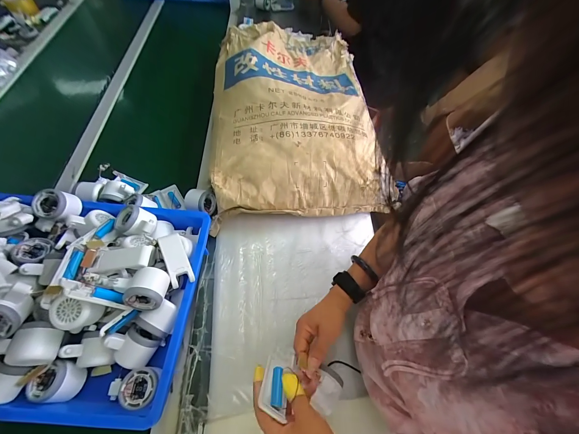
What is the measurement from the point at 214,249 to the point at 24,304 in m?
0.305

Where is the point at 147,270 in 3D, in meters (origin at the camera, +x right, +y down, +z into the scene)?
(-0.244, 0.092, 0.439)

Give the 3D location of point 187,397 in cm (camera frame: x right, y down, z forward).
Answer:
(-17.9, 31.5, 44.7)

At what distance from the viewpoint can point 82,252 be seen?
44.2 centimetres

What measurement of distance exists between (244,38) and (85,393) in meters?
1.029

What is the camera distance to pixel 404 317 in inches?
11.55

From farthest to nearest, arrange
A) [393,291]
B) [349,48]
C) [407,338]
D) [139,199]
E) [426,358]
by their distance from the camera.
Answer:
1. [349,48]
2. [139,199]
3. [393,291]
4. [407,338]
5. [426,358]

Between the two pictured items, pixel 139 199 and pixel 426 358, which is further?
pixel 139 199

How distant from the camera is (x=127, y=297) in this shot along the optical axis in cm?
41.3

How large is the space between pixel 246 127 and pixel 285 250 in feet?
1.016

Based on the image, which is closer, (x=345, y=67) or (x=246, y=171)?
(x=246, y=171)

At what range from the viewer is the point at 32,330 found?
0.390 metres

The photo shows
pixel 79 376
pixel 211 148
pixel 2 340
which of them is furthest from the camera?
pixel 211 148

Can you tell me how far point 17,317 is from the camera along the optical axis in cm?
37.7

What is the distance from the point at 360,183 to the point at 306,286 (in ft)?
0.873

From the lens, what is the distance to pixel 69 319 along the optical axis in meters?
0.388

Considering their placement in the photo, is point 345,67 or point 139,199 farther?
point 345,67

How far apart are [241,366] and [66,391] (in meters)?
0.277

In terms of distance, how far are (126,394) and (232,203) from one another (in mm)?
371

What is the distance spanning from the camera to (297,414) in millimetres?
306

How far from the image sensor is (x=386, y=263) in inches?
16.83

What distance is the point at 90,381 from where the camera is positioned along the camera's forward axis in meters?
0.443

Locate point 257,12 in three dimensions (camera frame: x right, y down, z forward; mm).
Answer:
(-153, -991, 1238)
